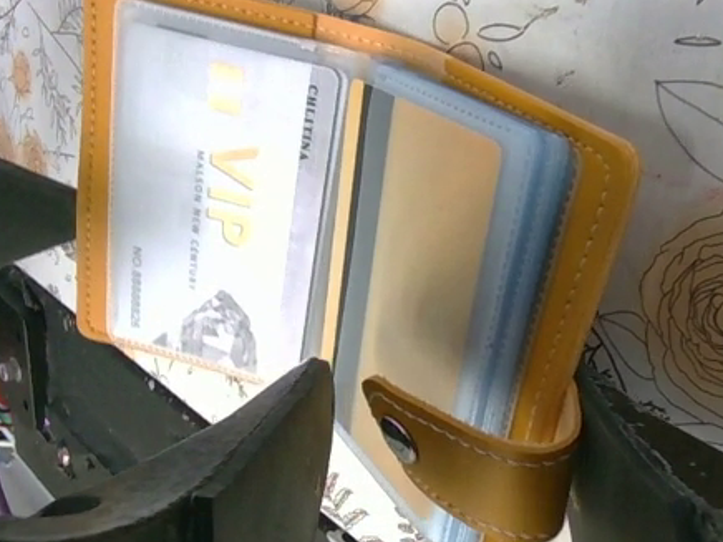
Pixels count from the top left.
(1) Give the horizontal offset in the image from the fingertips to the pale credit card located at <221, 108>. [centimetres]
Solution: 5.3 centimetres to the left
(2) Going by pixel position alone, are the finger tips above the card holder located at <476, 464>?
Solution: yes
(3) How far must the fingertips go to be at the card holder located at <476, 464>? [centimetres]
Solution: around 2.6 centimetres
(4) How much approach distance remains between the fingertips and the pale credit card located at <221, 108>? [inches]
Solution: around 2.4 inches
